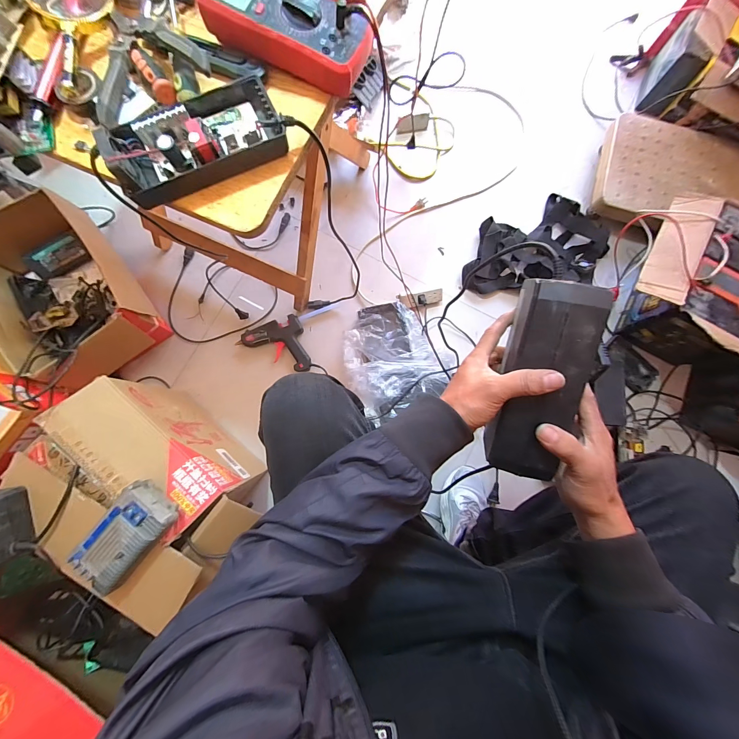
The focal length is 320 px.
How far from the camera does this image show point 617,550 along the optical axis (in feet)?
1.11

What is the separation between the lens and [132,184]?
330mm

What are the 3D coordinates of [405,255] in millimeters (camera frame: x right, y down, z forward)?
(104, -329, 924)

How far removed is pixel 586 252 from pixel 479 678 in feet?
3.26

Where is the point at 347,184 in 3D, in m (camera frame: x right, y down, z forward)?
(-0.069, -0.565, 0.977)

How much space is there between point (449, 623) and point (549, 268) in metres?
0.83

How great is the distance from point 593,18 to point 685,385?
127.5 centimetres

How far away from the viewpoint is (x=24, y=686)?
54.7 centimetres

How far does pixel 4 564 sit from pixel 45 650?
0.627 feet

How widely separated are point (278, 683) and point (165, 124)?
492 millimetres

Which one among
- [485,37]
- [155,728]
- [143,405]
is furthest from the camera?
[485,37]

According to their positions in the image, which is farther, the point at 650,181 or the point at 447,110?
the point at 447,110

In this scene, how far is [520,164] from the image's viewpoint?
0.98m

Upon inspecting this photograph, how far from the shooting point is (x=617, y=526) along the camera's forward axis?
332 mm

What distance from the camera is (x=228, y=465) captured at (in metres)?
0.68

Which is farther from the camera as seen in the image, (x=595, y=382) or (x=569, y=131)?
(x=569, y=131)

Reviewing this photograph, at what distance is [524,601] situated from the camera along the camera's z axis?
1.238 feet

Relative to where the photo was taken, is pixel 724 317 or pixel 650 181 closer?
pixel 724 317

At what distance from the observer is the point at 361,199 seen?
0.95 metres

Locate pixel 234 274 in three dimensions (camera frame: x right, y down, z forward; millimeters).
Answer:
(-374, -266, 894)

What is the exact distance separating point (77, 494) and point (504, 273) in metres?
1.04

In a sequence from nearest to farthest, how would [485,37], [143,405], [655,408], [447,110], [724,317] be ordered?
1. [143,405]
2. [724,317]
3. [655,408]
4. [447,110]
5. [485,37]

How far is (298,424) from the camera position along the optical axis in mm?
361
